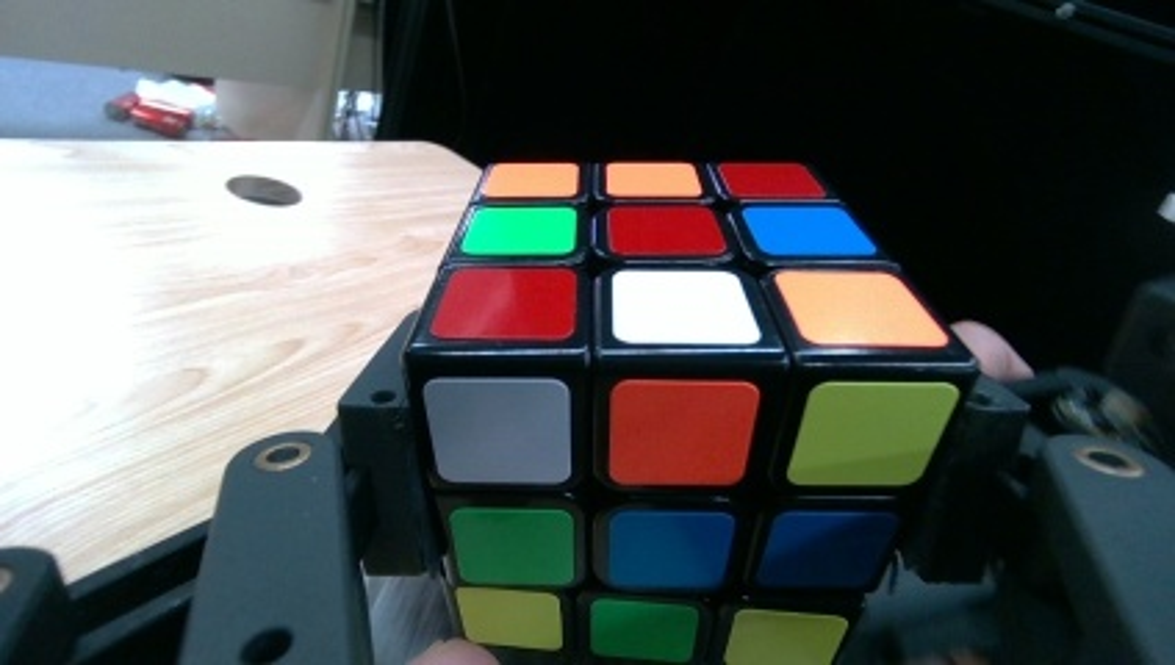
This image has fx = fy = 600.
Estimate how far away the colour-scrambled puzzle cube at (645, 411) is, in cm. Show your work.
Actual span ≈ 6.3 cm
Endpoints: (413, 408), (951, 416)
Span in the image = √((951 - 413)² + (416 - 408)²) = 538 px
Distance = focal length × actual span / span in the image = 600 × 6.3 / 538 = 7.0 cm
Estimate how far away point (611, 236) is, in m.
0.088
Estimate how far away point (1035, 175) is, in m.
0.794
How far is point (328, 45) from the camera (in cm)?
166.6
